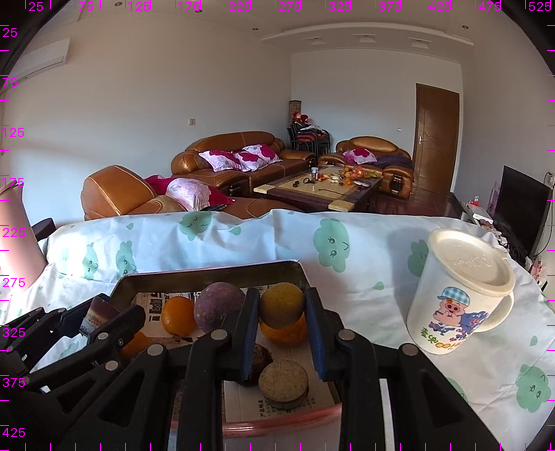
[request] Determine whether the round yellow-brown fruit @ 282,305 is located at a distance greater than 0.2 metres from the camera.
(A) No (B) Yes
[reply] (A) No
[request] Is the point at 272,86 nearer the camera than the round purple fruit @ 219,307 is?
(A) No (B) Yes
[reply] (A) No
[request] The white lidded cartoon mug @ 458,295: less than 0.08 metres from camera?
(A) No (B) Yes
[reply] (A) No
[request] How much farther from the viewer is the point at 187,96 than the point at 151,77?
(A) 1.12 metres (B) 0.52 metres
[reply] (B) 0.52 metres
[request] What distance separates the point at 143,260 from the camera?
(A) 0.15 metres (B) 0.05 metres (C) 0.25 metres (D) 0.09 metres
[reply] (C) 0.25 metres
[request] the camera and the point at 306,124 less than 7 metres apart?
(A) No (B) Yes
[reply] (B) Yes
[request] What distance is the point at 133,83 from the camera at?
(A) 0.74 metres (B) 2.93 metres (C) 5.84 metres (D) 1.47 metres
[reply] (D) 1.47 metres
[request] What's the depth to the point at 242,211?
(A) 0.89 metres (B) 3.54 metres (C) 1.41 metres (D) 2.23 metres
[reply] (C) 1.41 metres
